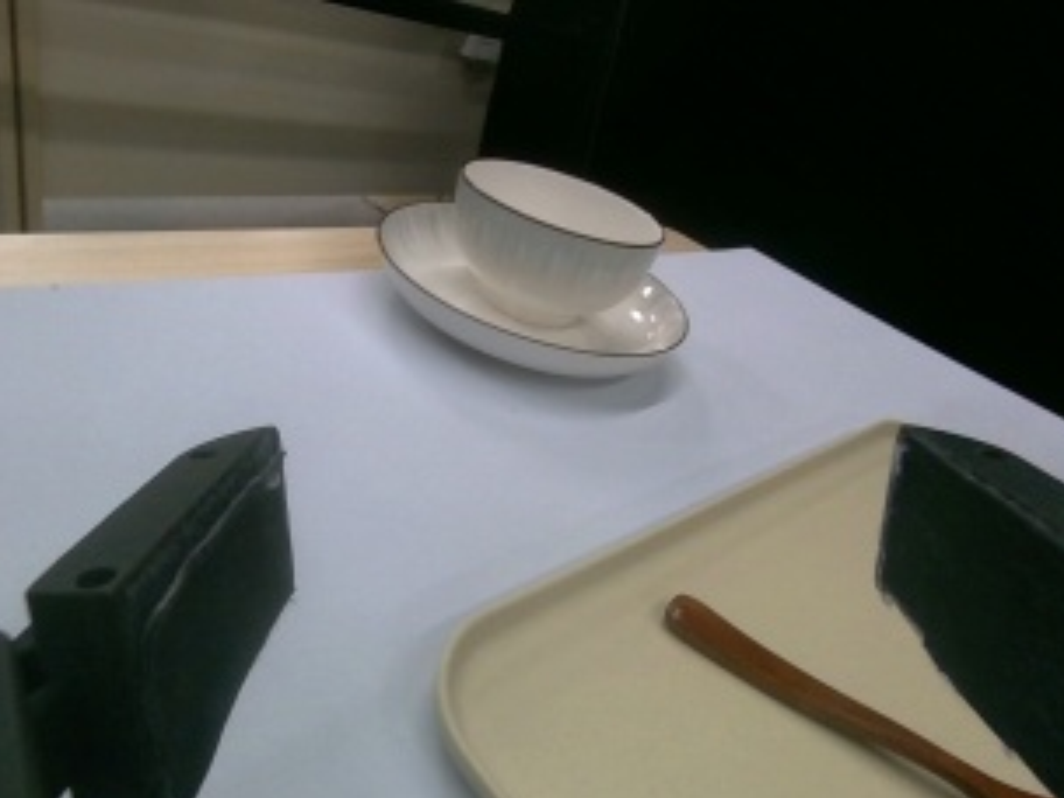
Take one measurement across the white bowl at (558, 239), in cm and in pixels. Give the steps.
Real span ≈ 9.9 cm
Opposite edges: (459, 219), (642, 280)
Span in the image = √((642 - 459)² + (280 - 219)²) = 193 px
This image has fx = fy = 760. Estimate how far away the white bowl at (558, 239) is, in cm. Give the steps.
Depth = focal length · real span / span in the image = 760 · 9.9 / 193 = 39.0 cm
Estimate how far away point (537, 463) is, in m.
0.324
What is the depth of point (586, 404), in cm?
38.1
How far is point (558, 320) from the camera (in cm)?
41.5
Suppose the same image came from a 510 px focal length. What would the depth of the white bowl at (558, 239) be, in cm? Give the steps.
Depth = focal length · real span / span in the image = 510 · 9.9 / 193 = 26.2 cm
